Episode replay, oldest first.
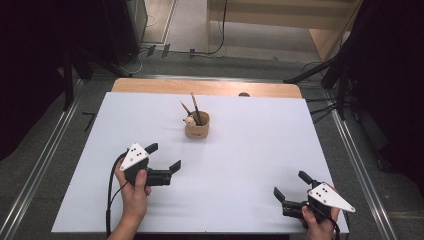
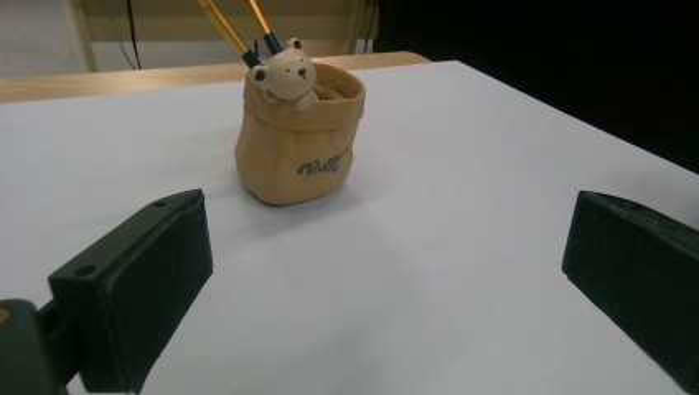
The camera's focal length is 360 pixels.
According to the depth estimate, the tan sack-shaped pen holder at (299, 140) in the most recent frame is 0.22 m from the camera.
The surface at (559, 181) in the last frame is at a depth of 0.35 m.
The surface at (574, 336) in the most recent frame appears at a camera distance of 0.21 m.
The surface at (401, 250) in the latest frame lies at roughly 0.24 m from the camera.
